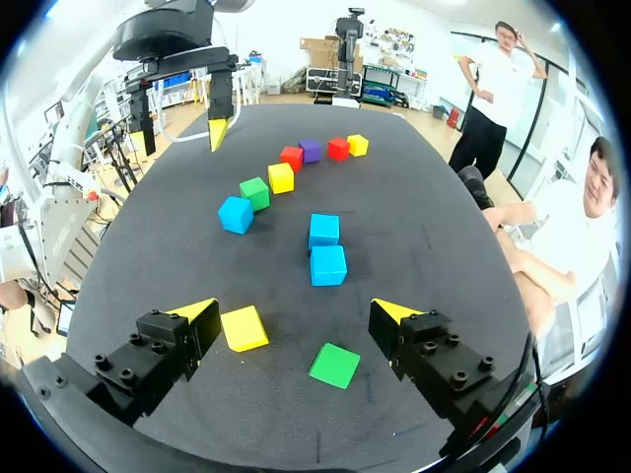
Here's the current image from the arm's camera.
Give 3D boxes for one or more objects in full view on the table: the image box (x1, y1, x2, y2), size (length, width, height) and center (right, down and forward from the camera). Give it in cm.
- blue cube: [311, 245, 347, 287], [3.2, 2.9, 2.9], [1.1, 3.1, 20.3] cm
- blue cube: [218, 196, 253, 235], [3.3, 3.1, 2.9], [-9.2, -2.3, 23.4] cm

